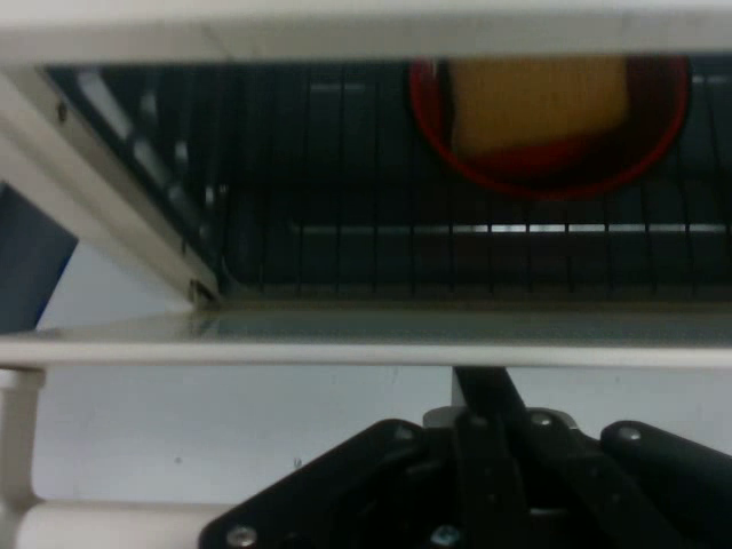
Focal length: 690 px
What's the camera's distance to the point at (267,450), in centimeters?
I'd estimate 43.5 cm.
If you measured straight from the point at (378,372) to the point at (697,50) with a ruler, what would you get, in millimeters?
Around 307 mm.
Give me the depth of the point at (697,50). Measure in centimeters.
Around 17.2 cm.
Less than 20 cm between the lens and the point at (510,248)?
No
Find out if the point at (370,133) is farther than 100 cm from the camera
No
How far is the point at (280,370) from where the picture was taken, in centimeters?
Maybe 44.9 cm.
